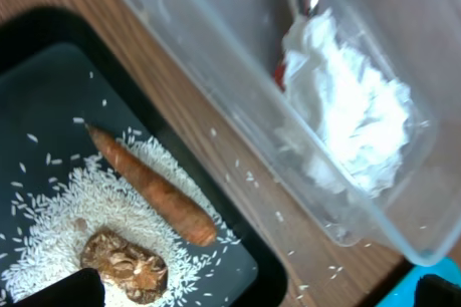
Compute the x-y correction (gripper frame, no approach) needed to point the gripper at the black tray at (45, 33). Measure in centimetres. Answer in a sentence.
The sideways and vertical offset from the gripper's axis to the black tray at (45, 33) is 15.1 cm to the left and 5.9 cm up.
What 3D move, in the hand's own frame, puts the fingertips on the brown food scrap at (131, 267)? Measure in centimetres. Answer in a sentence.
You'd move 9.4 cm to the left, 9.5 cm down and 11.1 cm forward.
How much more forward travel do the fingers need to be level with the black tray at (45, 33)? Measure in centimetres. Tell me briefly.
Looks like 17.6 cm.
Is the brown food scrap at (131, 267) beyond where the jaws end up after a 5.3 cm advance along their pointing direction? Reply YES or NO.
YES
